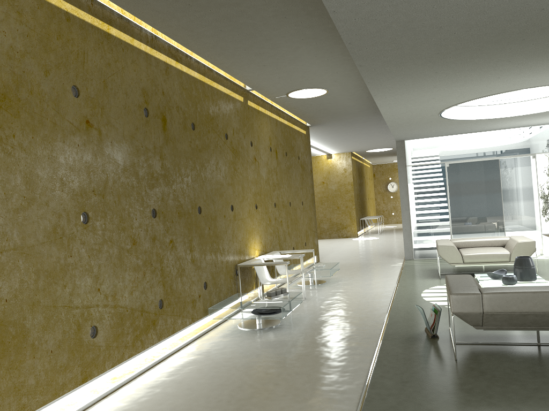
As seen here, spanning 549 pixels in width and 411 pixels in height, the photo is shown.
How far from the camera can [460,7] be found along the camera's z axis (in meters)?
3.29

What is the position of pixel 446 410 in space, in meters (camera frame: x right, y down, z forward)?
(1.13, 1.35, 3.12)

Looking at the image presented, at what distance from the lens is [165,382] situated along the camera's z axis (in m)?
4.04

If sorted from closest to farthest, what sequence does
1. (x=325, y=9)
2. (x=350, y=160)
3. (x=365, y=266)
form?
(x=325, y=9) → (x=365, y=266) → (x=350, y=160)

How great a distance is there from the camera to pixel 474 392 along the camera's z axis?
3.37m

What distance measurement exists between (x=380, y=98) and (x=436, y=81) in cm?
85

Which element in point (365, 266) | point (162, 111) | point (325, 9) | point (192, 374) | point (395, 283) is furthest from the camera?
point (365, 266)

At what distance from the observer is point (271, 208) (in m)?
8.26

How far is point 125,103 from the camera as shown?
4.37 metres

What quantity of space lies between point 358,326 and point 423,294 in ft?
6.20

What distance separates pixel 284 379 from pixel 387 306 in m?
2.72

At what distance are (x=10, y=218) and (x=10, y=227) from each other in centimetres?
6

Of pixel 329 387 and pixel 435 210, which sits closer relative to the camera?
pixel 329 387

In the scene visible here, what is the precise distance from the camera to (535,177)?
9.91 m

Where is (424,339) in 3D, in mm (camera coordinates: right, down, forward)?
(1484, 1325, 4710)

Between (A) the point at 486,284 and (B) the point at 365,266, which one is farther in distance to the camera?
(B) the point at 365,266

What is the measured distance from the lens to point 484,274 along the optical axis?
695 cm

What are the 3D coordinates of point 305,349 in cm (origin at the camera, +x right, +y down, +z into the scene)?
(31, 142, 466)

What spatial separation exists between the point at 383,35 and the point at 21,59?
2641 millimetres

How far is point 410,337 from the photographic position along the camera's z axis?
478cm

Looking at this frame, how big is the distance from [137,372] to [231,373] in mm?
867

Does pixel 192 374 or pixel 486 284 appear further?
pixel 486 284

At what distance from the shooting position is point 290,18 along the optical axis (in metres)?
4.79
